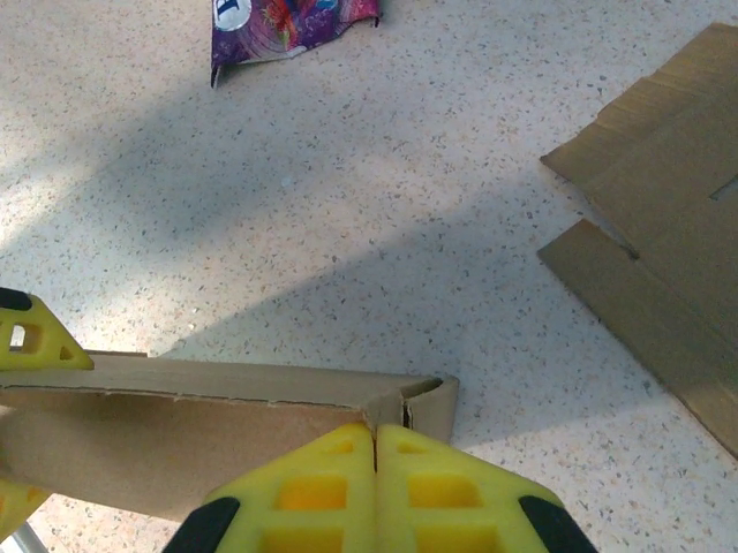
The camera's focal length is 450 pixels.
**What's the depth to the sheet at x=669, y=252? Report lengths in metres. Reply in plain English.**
I'd say 0.238 m.

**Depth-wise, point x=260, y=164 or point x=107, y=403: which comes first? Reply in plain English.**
Point x=107, y=403 is closer to the camera.

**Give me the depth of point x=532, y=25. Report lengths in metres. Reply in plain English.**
That's 0.310 m.

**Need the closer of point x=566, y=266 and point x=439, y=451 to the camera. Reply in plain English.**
That's point x=439, y=451.

